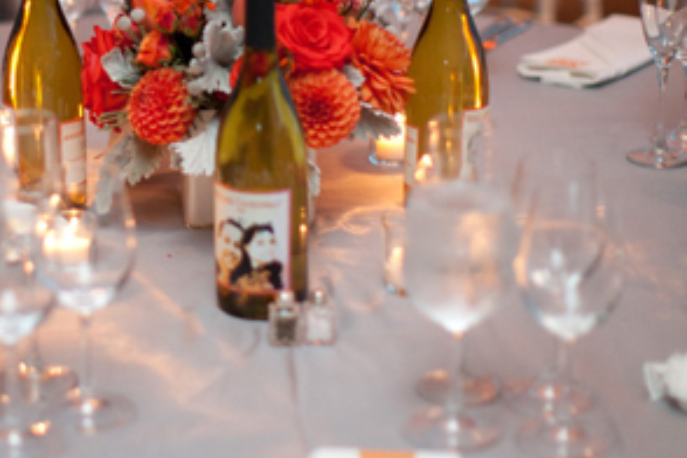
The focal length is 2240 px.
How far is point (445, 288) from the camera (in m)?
1.529
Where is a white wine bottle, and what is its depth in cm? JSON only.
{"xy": [260, 174], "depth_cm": 178.0}
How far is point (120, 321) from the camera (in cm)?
176.1
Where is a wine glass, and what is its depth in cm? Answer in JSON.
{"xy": [456, 283], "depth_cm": 152.7}
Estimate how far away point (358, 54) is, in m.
1.837
